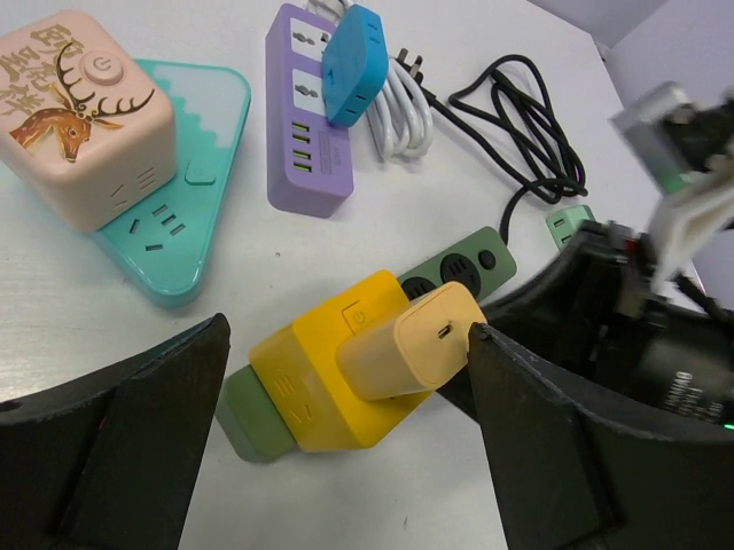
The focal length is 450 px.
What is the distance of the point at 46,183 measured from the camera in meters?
0.15

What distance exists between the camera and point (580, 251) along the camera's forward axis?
170 mm

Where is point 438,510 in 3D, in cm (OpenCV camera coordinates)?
(4.6, 14.5, 27.8)

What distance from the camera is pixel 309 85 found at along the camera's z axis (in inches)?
12.11

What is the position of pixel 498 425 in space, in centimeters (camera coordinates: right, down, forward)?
(3.4, 3.8, 11.5)

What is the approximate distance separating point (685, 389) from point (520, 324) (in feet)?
0.21

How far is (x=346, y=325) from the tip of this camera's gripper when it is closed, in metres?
0.04

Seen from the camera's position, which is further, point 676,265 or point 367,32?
point 367,32

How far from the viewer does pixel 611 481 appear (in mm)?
63

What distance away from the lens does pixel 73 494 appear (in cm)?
7.2

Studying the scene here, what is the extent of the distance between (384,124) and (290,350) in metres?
0.22

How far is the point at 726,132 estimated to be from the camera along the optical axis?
147 mm

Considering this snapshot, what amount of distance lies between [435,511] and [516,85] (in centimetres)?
47.2

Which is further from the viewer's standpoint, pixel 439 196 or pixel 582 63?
pixel 582 63

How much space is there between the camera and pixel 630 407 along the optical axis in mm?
80

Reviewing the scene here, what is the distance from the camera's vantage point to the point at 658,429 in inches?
2.56

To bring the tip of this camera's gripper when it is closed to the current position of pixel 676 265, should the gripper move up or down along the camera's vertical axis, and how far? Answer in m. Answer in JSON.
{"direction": "up", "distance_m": 0.022}

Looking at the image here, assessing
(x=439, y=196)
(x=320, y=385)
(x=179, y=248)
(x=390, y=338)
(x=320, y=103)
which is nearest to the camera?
(x=390, y=338)

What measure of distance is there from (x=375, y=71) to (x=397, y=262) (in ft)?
0.43

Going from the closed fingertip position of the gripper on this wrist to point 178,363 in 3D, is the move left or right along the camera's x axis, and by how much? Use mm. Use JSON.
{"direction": "left", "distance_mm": 40}

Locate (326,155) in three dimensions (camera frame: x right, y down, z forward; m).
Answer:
(-0.026, -0.080, 0.294)

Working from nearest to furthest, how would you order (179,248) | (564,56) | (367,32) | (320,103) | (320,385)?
(320,385) → (179,248) → (367,32) → (320,103) → (564,56)

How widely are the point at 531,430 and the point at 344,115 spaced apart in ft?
0.80

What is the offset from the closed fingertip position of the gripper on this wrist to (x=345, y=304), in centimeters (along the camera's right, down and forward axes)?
(-0.2, -0.7, 4.0)

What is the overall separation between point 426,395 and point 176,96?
0.20 meters

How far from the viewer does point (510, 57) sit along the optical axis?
1.683 feet

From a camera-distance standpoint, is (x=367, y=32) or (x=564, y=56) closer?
(x=367, y=32)
